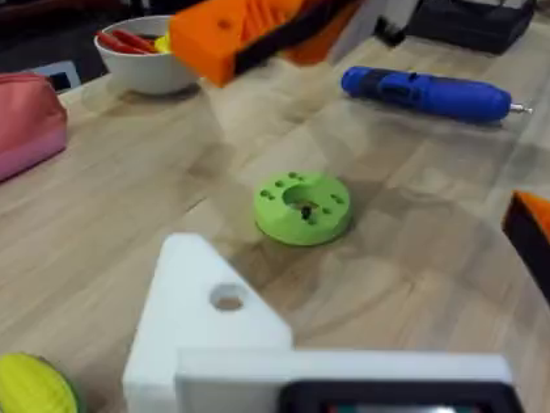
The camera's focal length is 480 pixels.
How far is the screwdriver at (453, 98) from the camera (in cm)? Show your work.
Physical size ≈ 22.8 cm
Edge pixels: (341, 80), (527, 111)
Size in pixels = √((527 − 341)² + (111 − 80)²) = 189 px
Depth = focal length × physical size / size in pixels = 480 × 22.8 / 189 = 57.9 cm
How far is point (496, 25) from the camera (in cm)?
72.2
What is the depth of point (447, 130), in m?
0.564
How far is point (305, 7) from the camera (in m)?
0.255
